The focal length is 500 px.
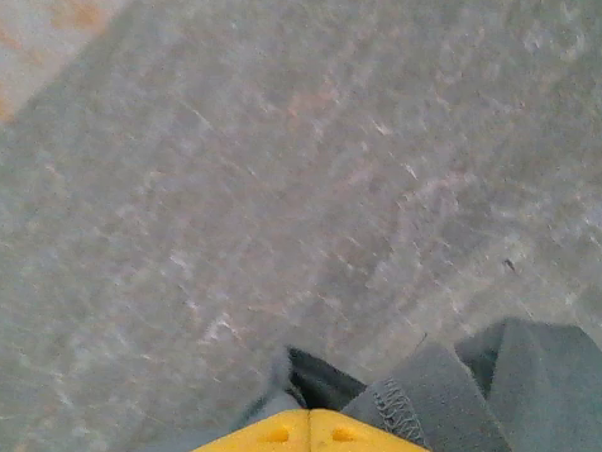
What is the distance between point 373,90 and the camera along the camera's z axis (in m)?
0.375

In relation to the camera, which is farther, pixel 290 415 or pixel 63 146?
pixel 63 146

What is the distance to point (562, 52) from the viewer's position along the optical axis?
0.325 m

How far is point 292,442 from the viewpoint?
7.5cm

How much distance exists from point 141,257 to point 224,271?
0.085 meters

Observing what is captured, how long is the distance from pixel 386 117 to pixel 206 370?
22.5 centimetres

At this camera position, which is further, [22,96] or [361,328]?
[22,96]

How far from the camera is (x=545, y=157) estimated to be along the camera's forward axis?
30.6 centimetres

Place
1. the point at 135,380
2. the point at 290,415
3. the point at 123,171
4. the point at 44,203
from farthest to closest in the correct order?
the point at 44,203 > the point at 123,171 > the point at 135,380 > the point at 290,415

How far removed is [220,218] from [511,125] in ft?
0.726

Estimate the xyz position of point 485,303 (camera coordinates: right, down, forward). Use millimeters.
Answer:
(110, 46, 292)

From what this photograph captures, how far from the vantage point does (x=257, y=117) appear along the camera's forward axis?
1.354ft

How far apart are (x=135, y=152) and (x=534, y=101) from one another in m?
0.332

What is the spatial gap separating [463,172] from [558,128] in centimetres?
6.3

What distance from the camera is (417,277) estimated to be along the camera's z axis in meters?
0.313

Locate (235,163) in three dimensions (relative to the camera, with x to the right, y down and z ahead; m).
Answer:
(-0.053, -0.050, 0.405)

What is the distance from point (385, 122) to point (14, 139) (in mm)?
411

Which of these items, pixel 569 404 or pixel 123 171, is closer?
pixel 569 404

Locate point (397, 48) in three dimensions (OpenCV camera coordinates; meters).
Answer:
(0.074, -0.134, 0.379)

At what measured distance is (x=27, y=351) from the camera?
43.0 centimetres

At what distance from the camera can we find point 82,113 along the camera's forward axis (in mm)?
508

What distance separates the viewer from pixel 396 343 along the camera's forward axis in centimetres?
30.5

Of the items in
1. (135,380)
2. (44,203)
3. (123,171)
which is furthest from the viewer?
(44,203)
